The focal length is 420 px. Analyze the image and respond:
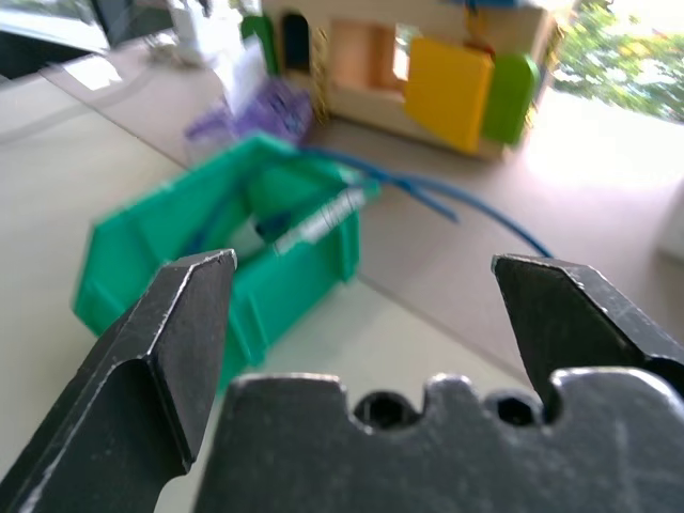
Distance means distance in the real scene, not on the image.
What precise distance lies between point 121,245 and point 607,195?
41.3 cm

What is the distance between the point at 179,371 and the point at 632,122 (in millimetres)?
587

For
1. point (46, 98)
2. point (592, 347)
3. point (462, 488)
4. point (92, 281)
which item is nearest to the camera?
point (462, 488)

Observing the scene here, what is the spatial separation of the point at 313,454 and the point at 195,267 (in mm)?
46

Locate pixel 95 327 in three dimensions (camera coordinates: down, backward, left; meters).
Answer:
(0.044, -0.257, 0.144)

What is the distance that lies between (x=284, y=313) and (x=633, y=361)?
0.216m

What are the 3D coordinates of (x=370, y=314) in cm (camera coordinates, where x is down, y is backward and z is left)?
(4.2, -30.1, -2.8)

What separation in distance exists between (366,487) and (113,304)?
0.786 ft

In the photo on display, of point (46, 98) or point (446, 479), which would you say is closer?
point (446, 479)

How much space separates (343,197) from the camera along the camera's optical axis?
0.261m

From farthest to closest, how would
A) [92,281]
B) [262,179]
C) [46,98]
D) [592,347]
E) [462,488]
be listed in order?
[46,98]
[262,179]
[92,281]
[592,347]
[462,488]

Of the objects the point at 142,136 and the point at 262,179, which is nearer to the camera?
the point at 262,179

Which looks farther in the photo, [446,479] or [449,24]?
[449,24]

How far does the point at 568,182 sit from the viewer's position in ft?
1.338

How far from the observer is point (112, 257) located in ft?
0.840

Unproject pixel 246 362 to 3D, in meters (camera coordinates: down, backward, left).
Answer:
(0.060, -0.237, 0.048)

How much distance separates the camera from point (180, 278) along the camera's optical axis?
75 mm

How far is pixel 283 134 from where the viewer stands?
0.435 metres

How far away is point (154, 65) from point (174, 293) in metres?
0.793

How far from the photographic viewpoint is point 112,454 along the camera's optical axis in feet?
0.186

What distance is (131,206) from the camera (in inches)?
10.14

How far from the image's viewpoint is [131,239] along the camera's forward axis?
0.264 metres

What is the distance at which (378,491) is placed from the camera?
41 millimetres
